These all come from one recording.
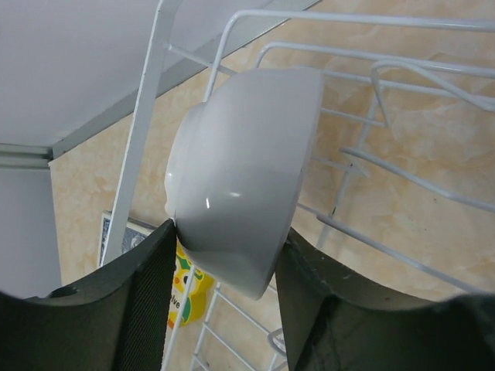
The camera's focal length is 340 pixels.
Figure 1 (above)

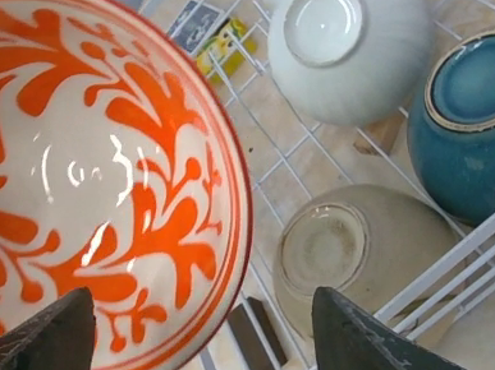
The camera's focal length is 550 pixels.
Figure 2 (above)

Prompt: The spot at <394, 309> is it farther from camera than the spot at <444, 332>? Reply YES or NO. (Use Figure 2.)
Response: NO

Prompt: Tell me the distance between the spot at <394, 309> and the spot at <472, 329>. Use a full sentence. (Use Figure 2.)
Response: distance from the spot at <394, 309> to the spot at <472, 329> is roughly 11.5 cm

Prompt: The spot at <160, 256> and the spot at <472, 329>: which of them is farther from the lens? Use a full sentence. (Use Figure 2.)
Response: Measured from the camera, the farther of the spot at <160, 256> and the spot at <472, 329> is the spot at <472, 329>.

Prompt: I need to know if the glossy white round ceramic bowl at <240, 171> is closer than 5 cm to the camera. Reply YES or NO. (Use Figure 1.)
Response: NO

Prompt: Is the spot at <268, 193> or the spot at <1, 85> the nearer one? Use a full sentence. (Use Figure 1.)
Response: In the comparison between the spot at <268, 193> and the spot at <1, 85>, the closer to the camera is the spot at <268, 193>.

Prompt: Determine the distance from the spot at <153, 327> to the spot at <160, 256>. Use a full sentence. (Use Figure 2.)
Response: The segment joining the spot at <153, 327> and the spot at <160, 256> has a length of 2.2 cm.

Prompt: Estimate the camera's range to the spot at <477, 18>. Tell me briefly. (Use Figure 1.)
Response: The camera depth at the spot at <477, 18> is 18.1 cm.

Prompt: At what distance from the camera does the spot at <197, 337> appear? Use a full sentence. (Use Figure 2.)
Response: The spot at <197, 337> lies at roughly 14.6 cm from the camera.

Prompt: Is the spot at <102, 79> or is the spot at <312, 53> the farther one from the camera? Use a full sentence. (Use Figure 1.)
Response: Of the pair the spot at <102, 79> and the spot at <312, 53>, the one farther out is the spot at <102, 79>.

